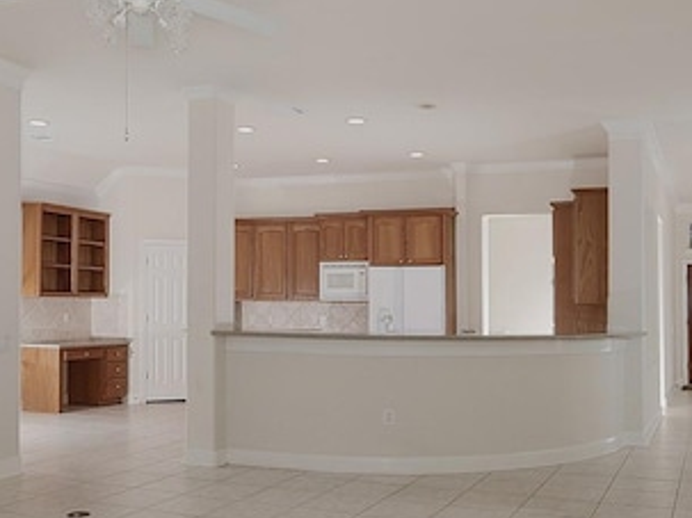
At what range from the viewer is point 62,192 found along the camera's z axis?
1006 cm

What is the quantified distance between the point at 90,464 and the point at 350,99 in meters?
3.53

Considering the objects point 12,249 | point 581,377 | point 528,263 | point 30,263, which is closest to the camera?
point 12,249

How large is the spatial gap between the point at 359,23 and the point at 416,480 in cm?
308

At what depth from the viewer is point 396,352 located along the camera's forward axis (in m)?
6.55

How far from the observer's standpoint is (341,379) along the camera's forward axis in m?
6.55

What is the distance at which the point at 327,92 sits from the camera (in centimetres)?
693

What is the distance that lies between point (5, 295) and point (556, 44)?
3.96 m

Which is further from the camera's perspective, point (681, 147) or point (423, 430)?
point (681, 147)

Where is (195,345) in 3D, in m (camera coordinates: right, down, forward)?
(-1.16, 0.67, 6.65)

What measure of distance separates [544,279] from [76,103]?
7.25 metres

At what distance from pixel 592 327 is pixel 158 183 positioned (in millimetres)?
5224

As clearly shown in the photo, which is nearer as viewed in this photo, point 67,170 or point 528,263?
point 67,170

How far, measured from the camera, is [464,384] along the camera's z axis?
21.7ft

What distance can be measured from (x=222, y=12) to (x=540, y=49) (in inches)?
113

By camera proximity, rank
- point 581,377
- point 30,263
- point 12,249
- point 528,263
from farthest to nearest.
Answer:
point 528,263 > point 30,263 > point 581,377 > point 12,249

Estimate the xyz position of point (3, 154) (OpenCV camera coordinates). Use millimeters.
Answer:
(-2376, -740, 5869)

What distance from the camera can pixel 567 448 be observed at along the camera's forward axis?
7.07 metres

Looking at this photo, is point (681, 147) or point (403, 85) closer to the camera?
point (403, 85)

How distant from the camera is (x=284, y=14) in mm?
5060

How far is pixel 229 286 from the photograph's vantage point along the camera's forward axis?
692cm

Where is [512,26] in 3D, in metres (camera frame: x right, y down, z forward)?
(0.94, -1.35, 5.47)

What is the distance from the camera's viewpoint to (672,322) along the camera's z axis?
13.2 m
